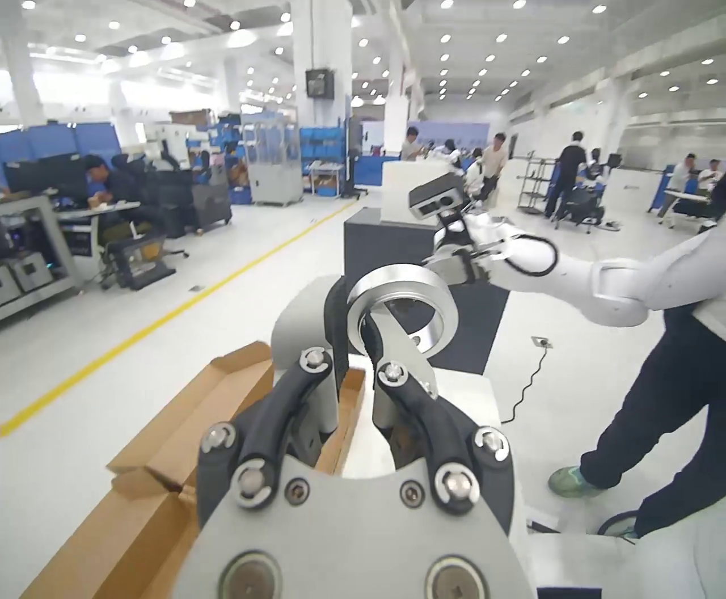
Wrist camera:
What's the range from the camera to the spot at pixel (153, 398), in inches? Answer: 57.2 inches
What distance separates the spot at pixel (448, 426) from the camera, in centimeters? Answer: 7.1 centimeters
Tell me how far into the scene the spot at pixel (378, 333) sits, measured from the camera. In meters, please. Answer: 0.106 meters
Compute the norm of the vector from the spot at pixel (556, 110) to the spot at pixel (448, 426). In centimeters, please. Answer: 847.3 centimeters
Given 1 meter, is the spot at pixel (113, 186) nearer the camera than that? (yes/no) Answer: No
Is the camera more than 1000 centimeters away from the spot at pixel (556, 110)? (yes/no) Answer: No
